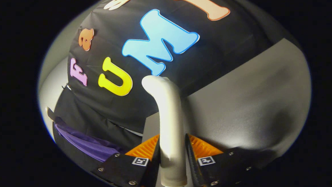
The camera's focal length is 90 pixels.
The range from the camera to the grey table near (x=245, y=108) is 108 mm.
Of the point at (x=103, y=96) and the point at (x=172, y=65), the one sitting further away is the point at (x=103, y=96).
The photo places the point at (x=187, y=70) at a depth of 494 mm.
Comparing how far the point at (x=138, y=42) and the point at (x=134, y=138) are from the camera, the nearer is the point at (x=138, y=42).
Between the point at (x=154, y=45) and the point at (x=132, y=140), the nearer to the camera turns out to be the point at (x=154, y=45).
